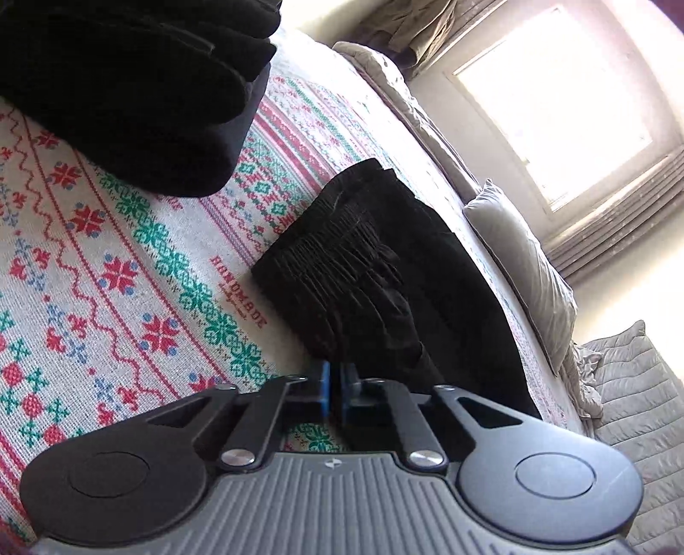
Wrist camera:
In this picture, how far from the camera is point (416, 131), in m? Around 0.953 m.
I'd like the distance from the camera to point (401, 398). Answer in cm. Its depth is about 8.7 cm.
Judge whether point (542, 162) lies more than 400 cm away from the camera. No
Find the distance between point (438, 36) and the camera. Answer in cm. Around 146.9 cm.
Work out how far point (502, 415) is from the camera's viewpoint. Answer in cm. About 7.3 cm from the camera.
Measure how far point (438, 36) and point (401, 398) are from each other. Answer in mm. Estimated: 2248 mm.
